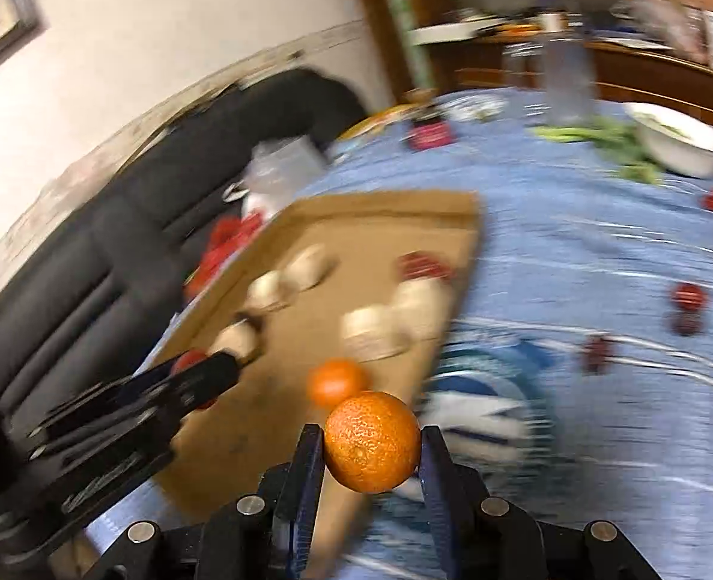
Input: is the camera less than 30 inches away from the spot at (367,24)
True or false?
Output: false
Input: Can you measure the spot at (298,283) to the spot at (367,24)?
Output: about 55.0 inches
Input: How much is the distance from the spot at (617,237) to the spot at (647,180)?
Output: about 5.0 inches
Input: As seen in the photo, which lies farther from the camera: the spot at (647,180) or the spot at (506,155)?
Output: the spot at (506,155)
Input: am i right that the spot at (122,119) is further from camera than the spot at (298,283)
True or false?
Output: true
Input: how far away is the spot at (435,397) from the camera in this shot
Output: about 8.2 inches
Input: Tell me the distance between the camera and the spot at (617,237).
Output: about 10.0 inches
